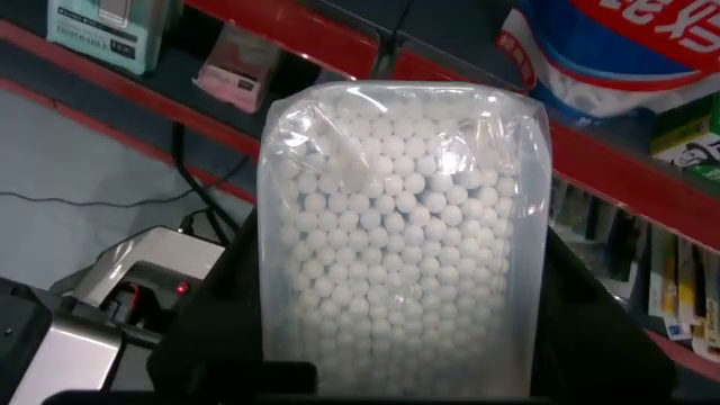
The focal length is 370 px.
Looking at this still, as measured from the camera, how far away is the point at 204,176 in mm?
1090

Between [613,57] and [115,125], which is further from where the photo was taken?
[115,125]

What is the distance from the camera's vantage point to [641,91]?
0.209m

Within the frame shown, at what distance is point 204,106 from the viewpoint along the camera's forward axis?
0.693 m

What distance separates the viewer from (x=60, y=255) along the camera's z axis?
112.8 cm

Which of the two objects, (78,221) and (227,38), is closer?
(227,38)

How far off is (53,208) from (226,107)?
83.9 cm

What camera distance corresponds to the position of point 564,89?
0.228 meters

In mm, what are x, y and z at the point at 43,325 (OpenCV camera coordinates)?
(-210, 81, 248)

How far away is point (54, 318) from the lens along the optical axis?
0.255 metres

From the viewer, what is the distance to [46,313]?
0.829 ft

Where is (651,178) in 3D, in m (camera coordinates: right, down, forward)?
(0.210, -0.019, 0.258)

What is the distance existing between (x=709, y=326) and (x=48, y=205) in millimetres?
1675

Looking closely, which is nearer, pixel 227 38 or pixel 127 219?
pixel 227 38

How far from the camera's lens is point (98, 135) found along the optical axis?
1.158 meters

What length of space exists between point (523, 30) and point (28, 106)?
4.843ft

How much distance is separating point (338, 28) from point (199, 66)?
54.7 cm
